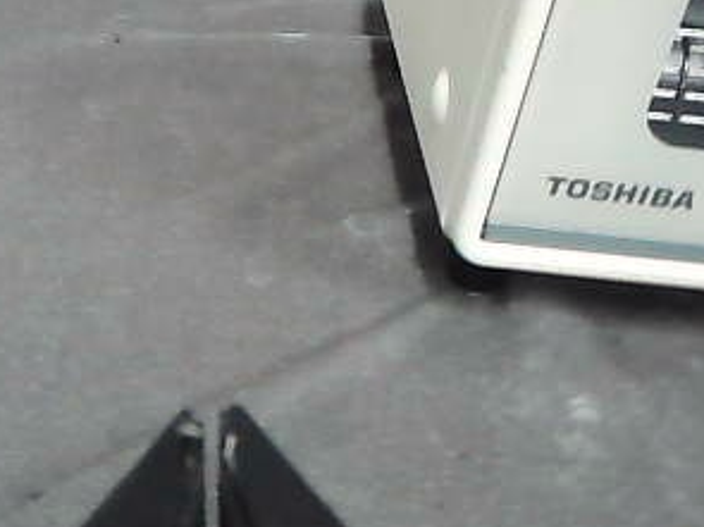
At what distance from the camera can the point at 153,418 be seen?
28.1 centimetres

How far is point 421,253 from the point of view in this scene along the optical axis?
36.2 cm

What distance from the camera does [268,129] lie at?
410mm

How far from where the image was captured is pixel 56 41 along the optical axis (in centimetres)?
43.7

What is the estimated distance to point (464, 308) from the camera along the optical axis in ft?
1.123

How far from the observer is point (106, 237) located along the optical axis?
13.31 inches

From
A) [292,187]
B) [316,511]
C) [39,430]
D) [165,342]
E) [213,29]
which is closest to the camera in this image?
[316,511]

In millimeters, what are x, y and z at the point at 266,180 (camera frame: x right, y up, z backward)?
(-30, 29, -380)

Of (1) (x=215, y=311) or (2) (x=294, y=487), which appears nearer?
(2) (x=294, y=487)

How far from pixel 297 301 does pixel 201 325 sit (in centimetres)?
3.2

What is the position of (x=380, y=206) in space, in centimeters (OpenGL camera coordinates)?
(1.0, 2.0, -38.0)

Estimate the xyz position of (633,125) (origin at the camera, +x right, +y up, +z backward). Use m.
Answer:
(0.074, 0.037, -0.297)

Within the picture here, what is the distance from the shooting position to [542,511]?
284 mm

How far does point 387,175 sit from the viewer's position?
0.397m

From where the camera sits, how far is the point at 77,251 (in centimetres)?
33.0

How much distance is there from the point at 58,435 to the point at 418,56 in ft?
0.610

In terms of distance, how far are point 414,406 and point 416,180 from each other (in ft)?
0.382

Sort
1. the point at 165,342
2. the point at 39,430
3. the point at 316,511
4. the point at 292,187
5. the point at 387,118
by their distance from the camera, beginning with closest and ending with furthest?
the point at 316,511, the point at 39,430, the point at 165,342, the point at 292,187, the point at 387,118

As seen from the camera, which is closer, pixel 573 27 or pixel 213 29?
pixel 573 27

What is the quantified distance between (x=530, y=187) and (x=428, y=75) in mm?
70

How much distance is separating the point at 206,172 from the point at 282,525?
0.294 metres

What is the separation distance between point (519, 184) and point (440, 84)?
0.173 feet
